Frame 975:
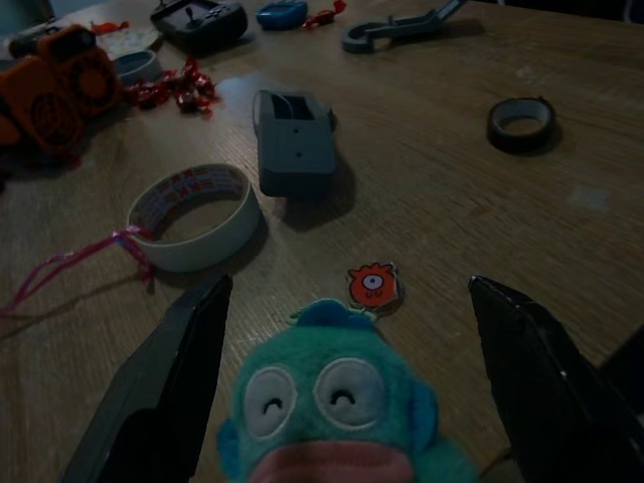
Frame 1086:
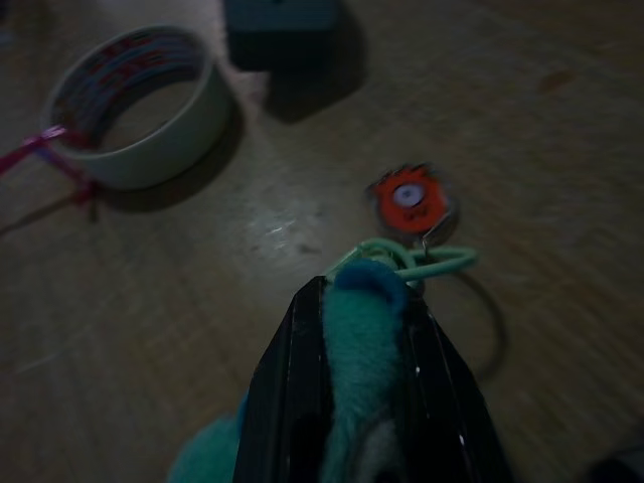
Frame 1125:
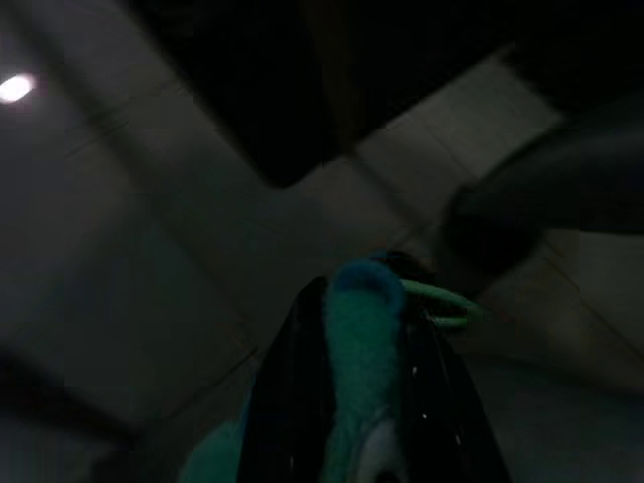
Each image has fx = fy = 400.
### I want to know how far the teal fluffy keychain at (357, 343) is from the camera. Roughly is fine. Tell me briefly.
About 8 cm.

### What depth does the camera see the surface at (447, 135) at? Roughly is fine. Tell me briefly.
83 cm from the camera.

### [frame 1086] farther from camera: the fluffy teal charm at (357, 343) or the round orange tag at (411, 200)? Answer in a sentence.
The round orange tag lies farther out.

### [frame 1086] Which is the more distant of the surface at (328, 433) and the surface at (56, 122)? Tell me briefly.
The surface at (56, 122).

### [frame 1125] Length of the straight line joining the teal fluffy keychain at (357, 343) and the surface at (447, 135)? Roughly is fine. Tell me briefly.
Looks like 84 cm.

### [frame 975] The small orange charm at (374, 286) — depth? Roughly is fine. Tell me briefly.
21 cm, roughly.

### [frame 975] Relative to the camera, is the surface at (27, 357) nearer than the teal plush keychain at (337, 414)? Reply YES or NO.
NO.

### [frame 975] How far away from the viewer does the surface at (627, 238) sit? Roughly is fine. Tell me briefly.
20 cm or so.

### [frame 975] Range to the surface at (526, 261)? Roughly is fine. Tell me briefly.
Approximately 21 cm.

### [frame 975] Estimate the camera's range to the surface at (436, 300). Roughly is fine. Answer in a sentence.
It's roughly 20 cm from the lens.

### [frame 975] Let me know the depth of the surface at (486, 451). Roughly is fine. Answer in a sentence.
I'd say 15 cm.

